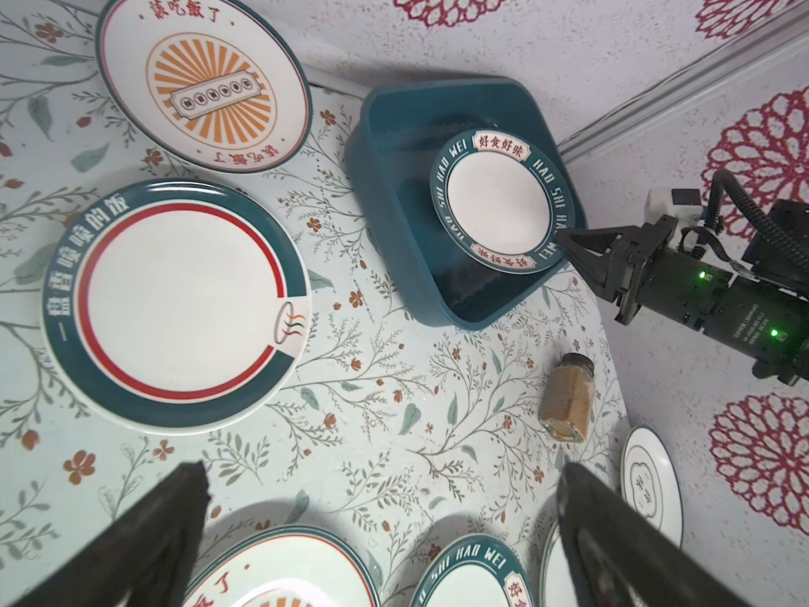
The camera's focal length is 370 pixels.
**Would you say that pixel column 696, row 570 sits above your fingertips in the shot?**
No.

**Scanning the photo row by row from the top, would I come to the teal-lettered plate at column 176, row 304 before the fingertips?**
Yes.

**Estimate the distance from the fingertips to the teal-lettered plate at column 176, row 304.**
24.9 centimeters, roughly.

